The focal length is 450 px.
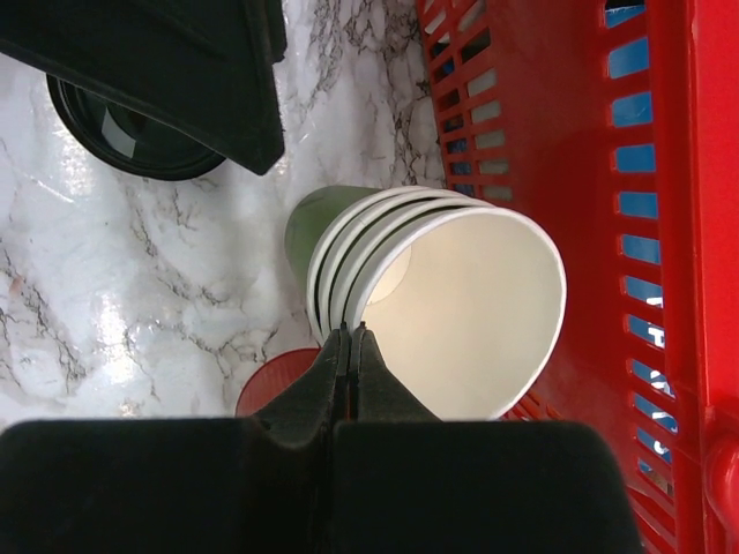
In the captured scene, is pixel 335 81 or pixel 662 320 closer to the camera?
pixel 662 320

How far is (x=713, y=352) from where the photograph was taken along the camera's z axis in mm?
128

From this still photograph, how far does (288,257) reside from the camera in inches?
11.53

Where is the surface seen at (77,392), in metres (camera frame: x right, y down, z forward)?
(-0.197, 0.076, 0.299)

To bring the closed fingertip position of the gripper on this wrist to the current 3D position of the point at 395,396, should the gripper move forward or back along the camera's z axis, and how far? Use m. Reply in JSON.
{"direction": "back", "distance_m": 0.059}

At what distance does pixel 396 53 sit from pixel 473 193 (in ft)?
0.376

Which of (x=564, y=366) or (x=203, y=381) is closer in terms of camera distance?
(x=564, y=366)

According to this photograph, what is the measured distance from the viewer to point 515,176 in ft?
0.774

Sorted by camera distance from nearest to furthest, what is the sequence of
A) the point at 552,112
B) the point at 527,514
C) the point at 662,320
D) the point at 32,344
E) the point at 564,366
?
1. the point at 527,514
2. the point at 662,320
3. the point at 552,112
4. the point at 564,366
5. the point at 32,344

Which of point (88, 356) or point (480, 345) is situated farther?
point (88, 356)

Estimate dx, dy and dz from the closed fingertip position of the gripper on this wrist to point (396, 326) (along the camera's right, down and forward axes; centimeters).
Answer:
(1.8, 0.3, 7.5)

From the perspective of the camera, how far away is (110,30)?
0.329 ft

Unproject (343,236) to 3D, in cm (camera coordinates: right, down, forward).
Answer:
(-1.1, -1.6, 17.2)

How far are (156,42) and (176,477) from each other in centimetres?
10.6

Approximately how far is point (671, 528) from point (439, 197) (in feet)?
0.522

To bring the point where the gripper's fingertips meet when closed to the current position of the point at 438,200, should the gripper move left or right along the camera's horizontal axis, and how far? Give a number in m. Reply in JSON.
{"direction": "right", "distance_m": 0.030}

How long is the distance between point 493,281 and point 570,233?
0.044m

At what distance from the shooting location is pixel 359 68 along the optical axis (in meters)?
0.309

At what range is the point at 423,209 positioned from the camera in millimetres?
161

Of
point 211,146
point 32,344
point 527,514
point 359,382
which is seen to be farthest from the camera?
point 32,344

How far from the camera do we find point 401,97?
1.053 ft

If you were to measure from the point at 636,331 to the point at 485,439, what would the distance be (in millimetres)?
178

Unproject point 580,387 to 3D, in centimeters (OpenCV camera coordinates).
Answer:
(10.2, 5.3, 22.2)

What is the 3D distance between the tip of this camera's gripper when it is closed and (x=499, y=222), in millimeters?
67

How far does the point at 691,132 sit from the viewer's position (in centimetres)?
12.0

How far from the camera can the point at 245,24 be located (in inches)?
4.14

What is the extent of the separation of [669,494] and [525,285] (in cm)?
9.9
